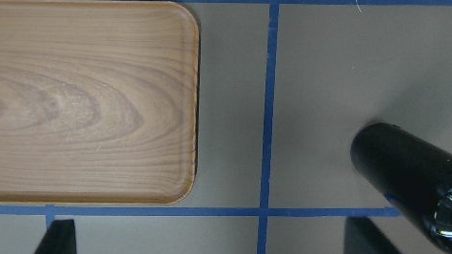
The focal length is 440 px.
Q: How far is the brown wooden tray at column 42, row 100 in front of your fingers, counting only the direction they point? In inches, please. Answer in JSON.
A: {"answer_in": 12.6}
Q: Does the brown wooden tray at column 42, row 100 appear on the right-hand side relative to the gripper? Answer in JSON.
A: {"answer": false}
